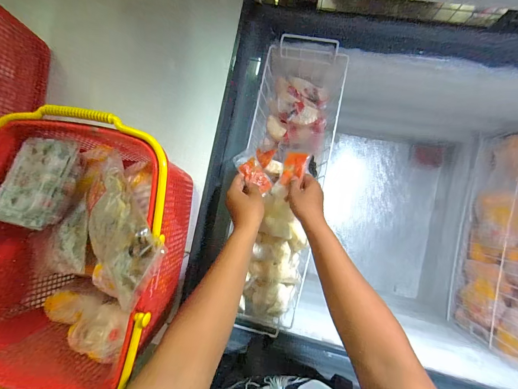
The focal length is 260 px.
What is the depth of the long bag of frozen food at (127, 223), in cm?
35.1
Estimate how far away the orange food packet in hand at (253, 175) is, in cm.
60.1
